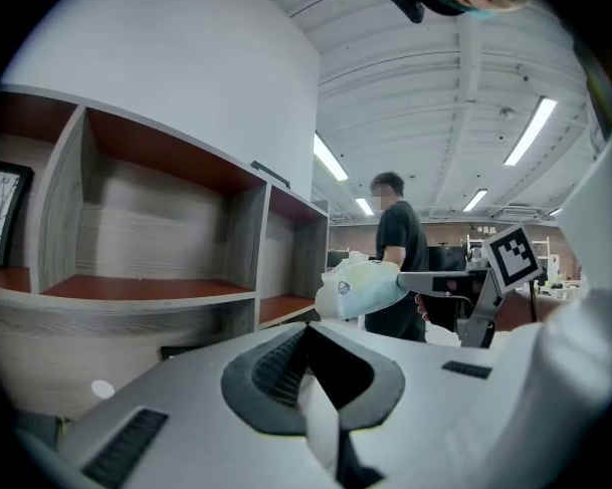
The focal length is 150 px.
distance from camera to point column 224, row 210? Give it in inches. Approx. 12.8 in.
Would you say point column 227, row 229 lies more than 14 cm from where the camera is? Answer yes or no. Yes.
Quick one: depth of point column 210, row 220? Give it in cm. Approx. 29.8 cm.
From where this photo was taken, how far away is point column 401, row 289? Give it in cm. Approx. 20.7 cm.
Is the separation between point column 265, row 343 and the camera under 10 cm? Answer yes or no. Yes.
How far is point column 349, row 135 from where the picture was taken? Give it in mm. Approx. 1850 mm.
